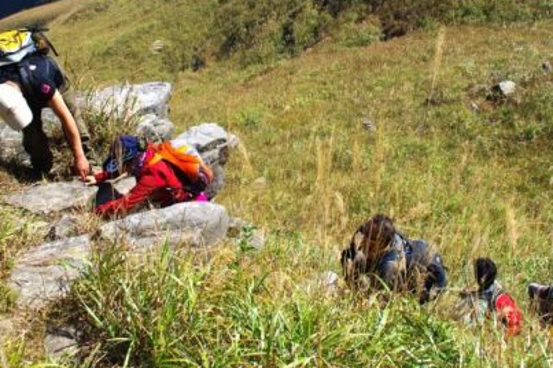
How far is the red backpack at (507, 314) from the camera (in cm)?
364.9
